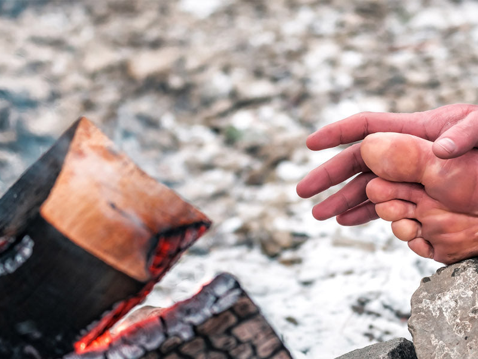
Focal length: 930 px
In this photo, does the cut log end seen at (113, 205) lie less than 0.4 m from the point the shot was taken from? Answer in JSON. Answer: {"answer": false}
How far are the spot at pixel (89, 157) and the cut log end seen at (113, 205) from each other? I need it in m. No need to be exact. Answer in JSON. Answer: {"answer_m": 0.05}
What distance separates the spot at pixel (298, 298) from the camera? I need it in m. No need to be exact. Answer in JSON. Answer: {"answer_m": 1.02}
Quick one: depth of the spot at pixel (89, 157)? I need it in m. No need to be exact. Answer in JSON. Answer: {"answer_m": 0.73}
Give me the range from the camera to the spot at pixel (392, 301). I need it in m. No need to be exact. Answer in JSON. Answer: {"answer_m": 1.01}
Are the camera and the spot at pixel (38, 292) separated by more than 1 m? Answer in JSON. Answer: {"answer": false}
